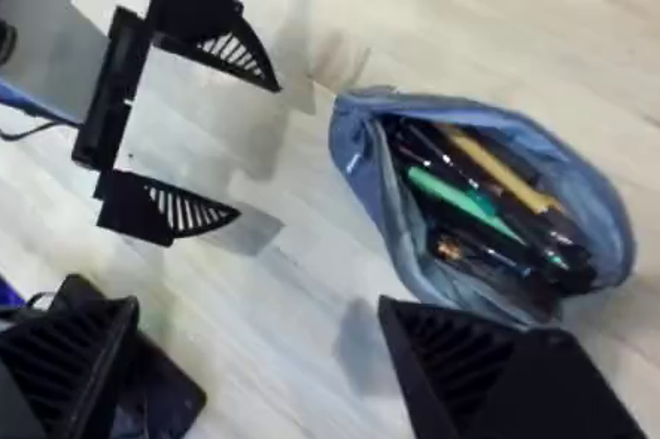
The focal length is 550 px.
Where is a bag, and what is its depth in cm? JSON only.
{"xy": [483, 223], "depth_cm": 38.0}
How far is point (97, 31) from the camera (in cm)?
32.3
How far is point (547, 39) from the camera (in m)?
0.399
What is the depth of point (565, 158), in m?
0.314
